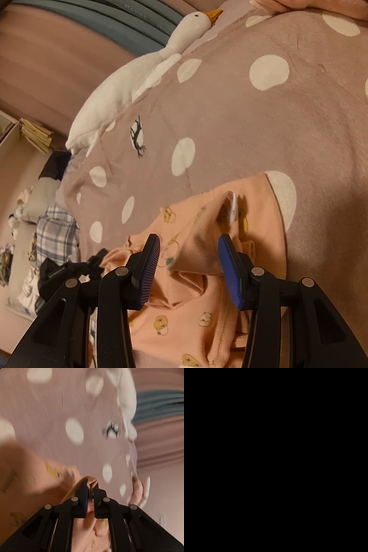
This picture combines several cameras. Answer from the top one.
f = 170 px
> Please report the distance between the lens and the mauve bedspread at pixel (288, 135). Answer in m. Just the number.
0.147
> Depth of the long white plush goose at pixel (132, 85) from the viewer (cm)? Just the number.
48.7
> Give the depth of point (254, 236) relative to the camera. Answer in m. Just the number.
0.130
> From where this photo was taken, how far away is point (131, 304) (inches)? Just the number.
2.4
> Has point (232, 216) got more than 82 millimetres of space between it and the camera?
Yes.
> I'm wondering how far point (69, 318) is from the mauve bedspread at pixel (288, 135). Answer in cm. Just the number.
20.8
